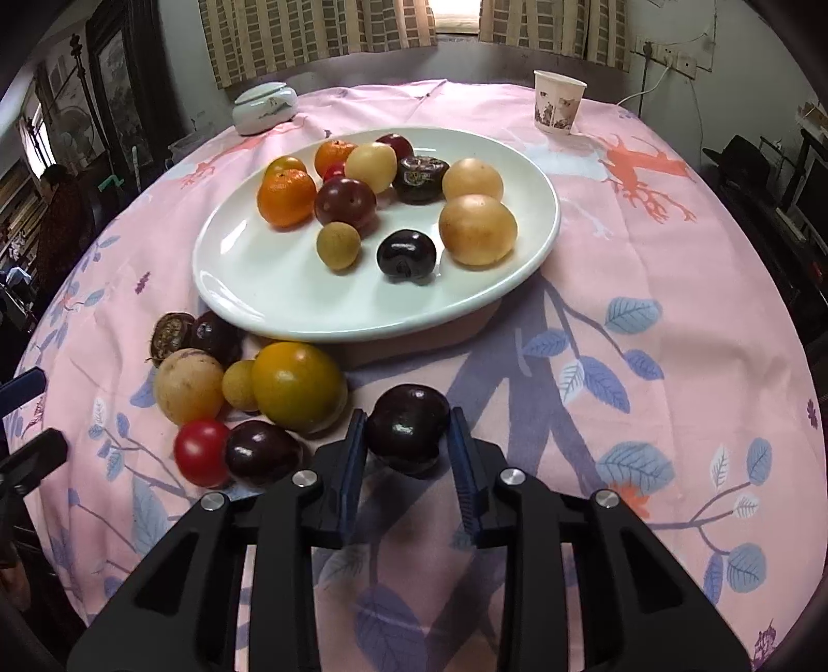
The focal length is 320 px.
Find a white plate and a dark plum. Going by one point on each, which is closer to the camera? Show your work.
White plate: pixel (269, 290), depth ≈ 18.3 cm
Dark plum: pixel (408, 426), depth ≈ 10.4 cm
Comparison: 10.4 < 18.3
Answer: dark plum
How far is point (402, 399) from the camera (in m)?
0.111
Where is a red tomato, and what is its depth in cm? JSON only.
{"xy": [201, 451], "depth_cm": 10.8}
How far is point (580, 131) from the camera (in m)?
0.322
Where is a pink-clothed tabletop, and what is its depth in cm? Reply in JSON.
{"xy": [673, 290], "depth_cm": 15.3}
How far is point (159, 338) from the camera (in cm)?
15.2
